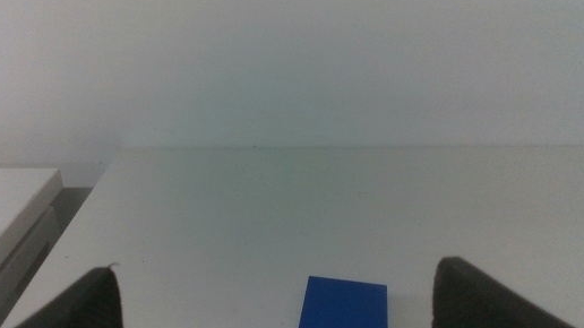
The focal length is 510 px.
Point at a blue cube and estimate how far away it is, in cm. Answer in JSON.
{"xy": [344, 321], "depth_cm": 29.5}
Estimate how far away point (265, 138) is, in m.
0.635
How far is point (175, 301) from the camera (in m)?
0.393
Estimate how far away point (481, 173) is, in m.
0.568
